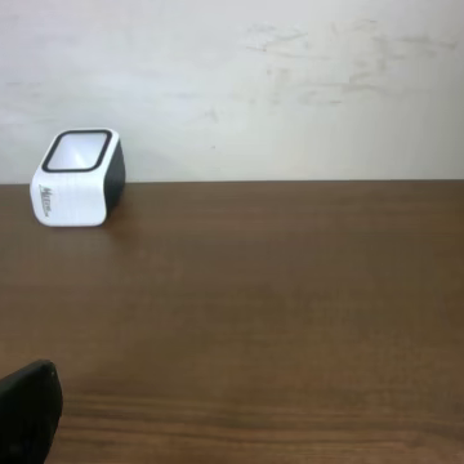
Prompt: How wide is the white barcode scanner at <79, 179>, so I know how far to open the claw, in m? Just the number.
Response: 0.112

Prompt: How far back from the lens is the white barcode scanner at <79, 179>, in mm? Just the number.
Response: 492

